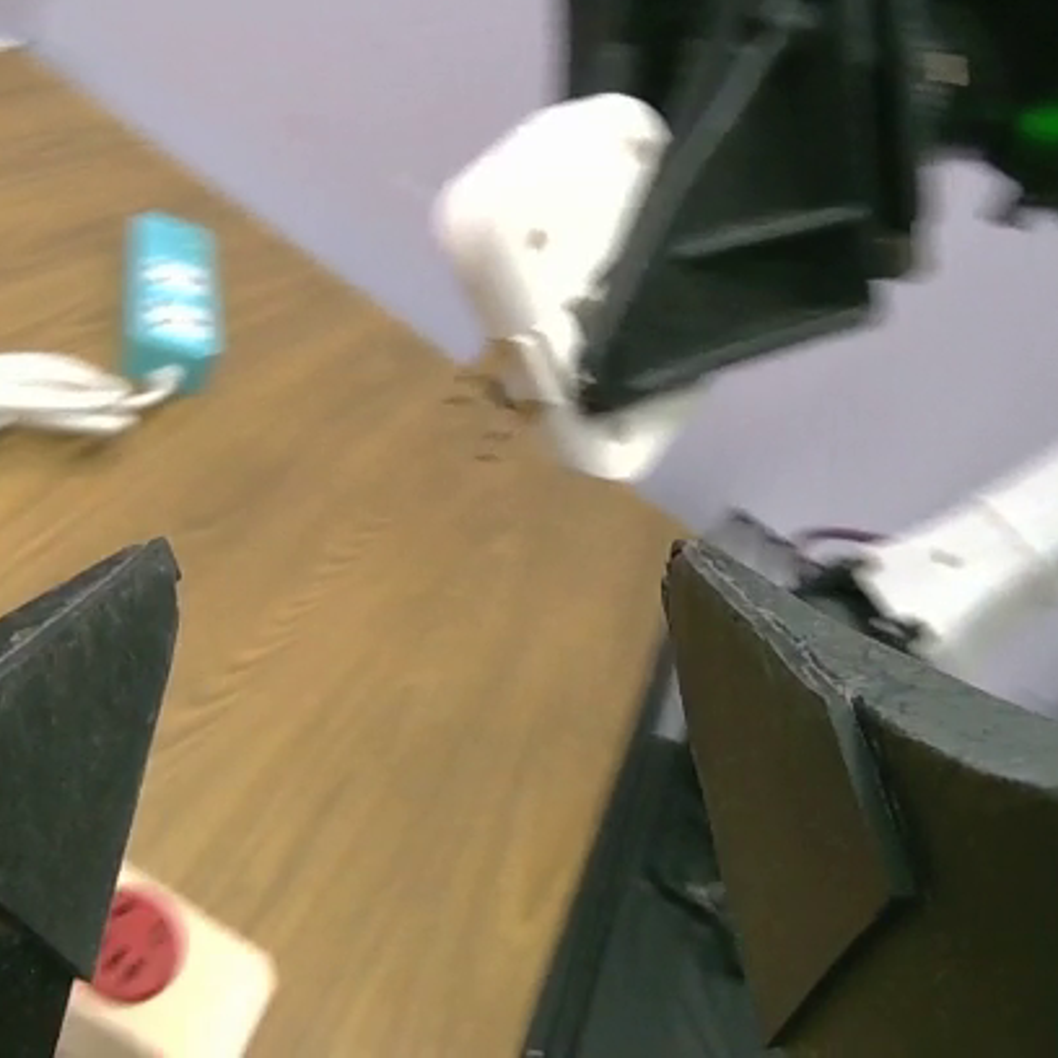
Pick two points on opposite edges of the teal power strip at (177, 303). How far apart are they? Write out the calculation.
Real size ≈ 6.2 cm
Edges: (125, 303), (221, 303)
Size in pixels = 221 - 125 = 96 px
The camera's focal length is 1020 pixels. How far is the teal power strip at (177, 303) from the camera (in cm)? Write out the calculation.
Depth = focal length * real size / size in pixels = 1020 * 6.2 / 96 = 65.9 cm
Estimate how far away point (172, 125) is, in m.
0.88
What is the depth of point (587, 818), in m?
0.50
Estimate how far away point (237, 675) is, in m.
0.46
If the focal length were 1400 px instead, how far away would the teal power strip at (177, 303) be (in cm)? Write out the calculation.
Depth = focal length * real size / size in pixels = 1400 * 6.2 / 96 = 90.4 cm
